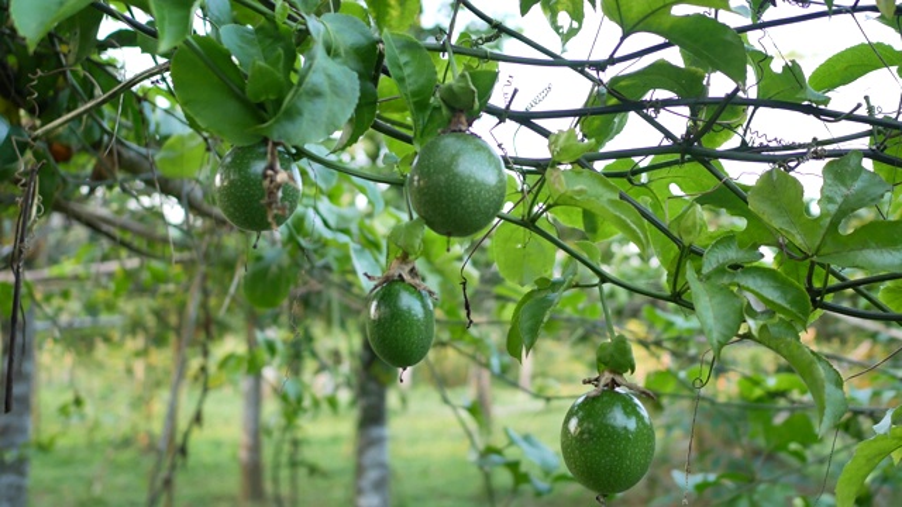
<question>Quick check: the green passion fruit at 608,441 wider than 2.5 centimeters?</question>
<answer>yes</answer>
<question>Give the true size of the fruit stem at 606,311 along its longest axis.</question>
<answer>~4.0 centimeters</answer>
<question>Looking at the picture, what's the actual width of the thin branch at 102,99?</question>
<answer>~0.5 centimeters</answer>
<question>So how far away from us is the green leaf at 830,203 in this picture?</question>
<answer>~79.3 centimeters</answer>
